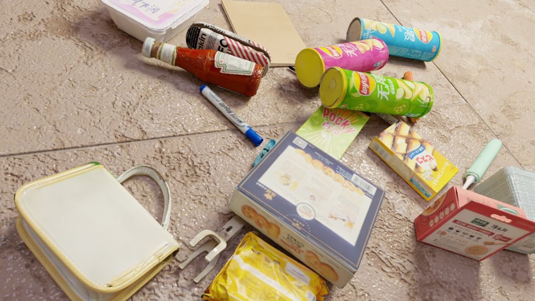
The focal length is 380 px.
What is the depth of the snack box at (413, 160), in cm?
68.5
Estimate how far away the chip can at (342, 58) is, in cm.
76.3
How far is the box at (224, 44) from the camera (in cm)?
69.9
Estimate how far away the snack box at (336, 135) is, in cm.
67.6
